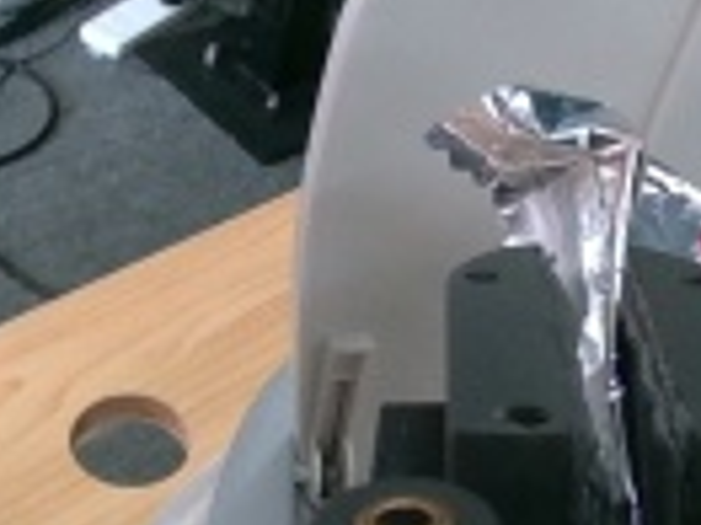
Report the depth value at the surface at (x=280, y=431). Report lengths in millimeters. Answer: 199mm.
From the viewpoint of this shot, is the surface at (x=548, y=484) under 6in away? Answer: Yes.
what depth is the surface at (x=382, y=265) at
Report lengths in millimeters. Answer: 172mm.
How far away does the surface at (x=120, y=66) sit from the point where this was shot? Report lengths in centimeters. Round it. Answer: 173cm.
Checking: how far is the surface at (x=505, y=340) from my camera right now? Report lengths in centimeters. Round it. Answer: 10cm.
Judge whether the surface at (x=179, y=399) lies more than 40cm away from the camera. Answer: Yes.
